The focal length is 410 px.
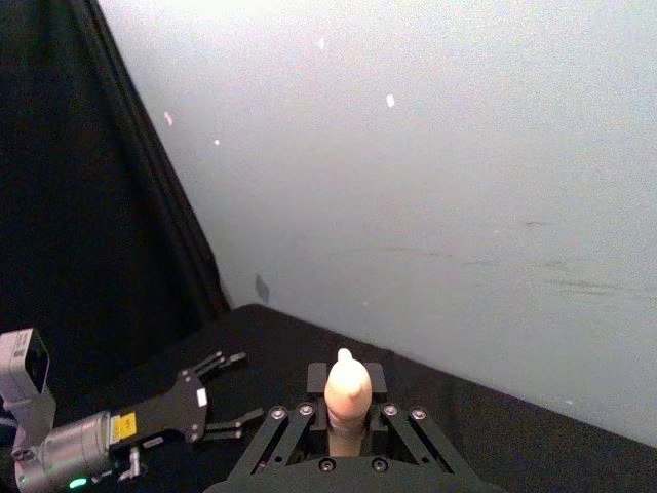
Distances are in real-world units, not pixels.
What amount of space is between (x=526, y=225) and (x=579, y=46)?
15.3cm

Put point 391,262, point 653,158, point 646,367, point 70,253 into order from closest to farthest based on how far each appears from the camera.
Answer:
point 653,158 < point 646,367 < point 391,262 < point 70,253

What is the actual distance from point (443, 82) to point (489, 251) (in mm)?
175

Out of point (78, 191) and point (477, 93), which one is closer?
point (477, 93)

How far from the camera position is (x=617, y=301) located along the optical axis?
0.35m

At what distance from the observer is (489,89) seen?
1.153 feet

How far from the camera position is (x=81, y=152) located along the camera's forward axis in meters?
0.88

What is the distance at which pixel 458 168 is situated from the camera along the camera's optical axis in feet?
1.33

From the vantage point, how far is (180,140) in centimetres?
88.6

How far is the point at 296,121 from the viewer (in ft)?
1.85

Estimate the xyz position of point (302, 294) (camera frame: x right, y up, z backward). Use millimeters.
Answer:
(-46, -90, -770)

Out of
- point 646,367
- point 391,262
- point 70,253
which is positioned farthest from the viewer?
point 70,253

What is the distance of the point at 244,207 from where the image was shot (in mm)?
793

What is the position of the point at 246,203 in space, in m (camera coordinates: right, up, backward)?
(-0.153, 0.083, -0.777)

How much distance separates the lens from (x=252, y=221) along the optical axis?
795mm

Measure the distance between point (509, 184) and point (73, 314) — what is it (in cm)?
90.9

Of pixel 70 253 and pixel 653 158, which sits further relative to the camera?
pixel 70 253

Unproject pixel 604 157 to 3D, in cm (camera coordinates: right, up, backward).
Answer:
(21.4, 6.9, -30.9)

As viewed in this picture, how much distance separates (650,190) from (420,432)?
0.942ft

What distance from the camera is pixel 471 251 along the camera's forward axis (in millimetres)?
438

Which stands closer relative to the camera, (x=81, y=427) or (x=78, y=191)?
(x=81, y=427)

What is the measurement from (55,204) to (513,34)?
2.974 feet

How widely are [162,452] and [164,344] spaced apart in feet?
1.62
